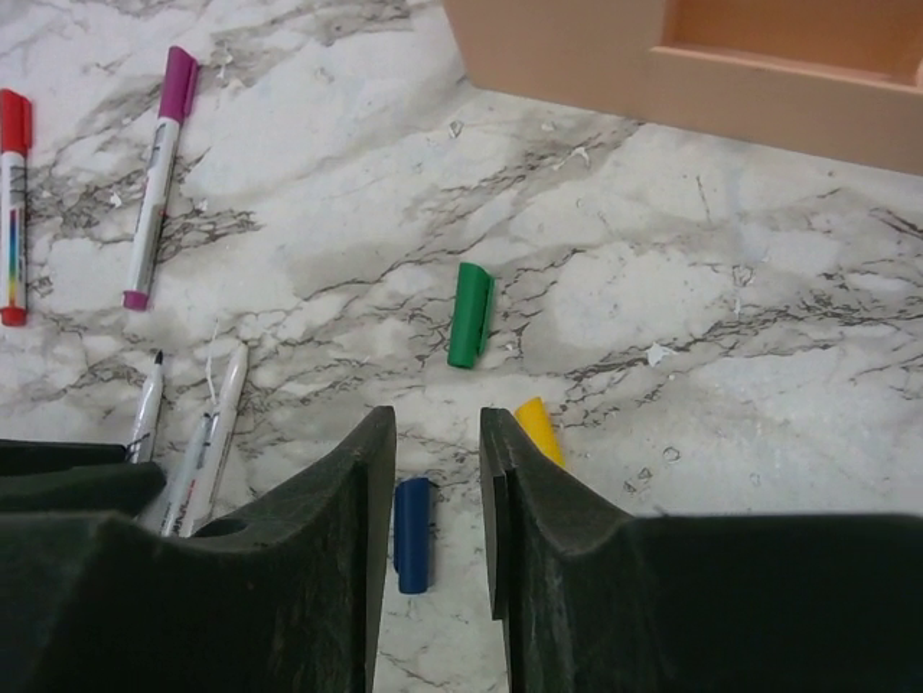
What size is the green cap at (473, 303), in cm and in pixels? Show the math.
Actual span: about 4.1 cm
Edges: (465, 369), (478, 266)
Apparent span = sqrt((478 - 465)^2 + (369 - 266)^2) = 104 px
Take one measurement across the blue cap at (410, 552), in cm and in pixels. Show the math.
Actual span: about 4.1 cm
Edges: (409, 594), (414, 478)
Apparent span = sqrt((414 - 409)^2 + (594 - 478)^2) = 116 px
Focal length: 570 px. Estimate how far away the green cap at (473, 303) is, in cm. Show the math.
Depth = focal length * actual span / apparent span = 570 * 4.1 / 104 = 22.5 cm
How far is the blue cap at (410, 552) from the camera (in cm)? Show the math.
Depth = focal length * actual span / apparent span = 570 * 4.1 / 116 = 20.1 cm
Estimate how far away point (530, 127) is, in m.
0.246
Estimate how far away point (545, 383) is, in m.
0.221
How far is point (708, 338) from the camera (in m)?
0.210
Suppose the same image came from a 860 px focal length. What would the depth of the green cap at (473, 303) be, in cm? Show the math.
Depth = focal length * actual span / apparent span = 860 * 4.1 / 104 = 33.9 cm
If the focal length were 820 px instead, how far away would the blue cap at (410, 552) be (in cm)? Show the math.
Depth = focal length * actual span / apparent span = 820 * 4.1 / 116 = 29.0 cm
